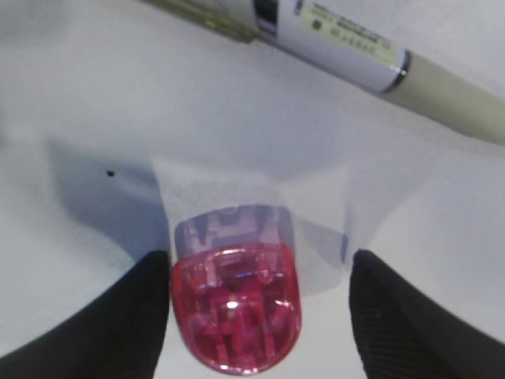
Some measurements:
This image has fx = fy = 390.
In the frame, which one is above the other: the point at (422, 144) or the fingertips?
The point at (422, 144)
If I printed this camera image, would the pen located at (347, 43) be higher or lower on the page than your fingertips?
Higher
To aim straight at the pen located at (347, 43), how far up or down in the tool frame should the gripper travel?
Up by 0.069 m
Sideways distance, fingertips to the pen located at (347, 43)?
Right by 0.019 m
